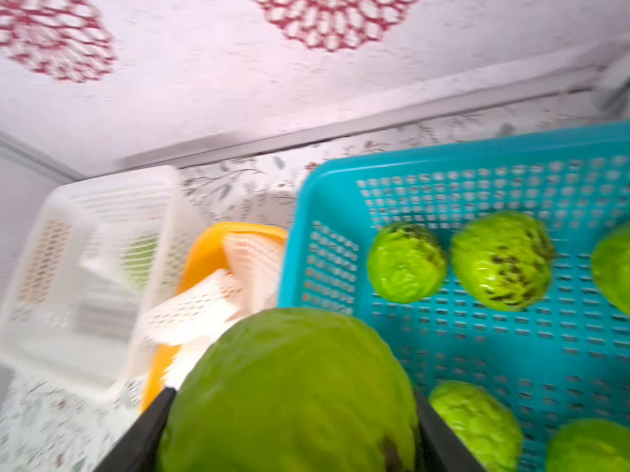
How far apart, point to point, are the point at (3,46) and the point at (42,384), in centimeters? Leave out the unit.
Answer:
51.6
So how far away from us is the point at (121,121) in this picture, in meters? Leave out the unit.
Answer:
0.522
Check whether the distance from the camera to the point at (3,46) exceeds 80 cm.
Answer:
no
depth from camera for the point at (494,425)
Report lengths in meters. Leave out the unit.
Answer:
0.227
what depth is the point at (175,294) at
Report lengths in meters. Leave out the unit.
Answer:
0.377
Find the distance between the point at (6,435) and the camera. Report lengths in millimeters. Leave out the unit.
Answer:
530
